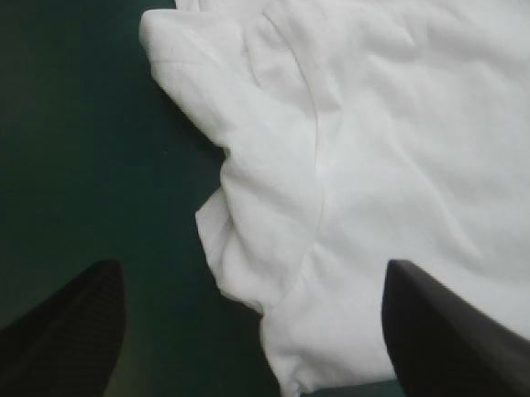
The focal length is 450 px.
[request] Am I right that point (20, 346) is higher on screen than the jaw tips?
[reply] no
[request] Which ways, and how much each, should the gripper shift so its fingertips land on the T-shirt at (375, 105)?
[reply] right: 71 millimeters, then up: 15 millimeters, then forward: 157 millimeters
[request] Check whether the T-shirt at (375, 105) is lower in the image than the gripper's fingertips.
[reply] no
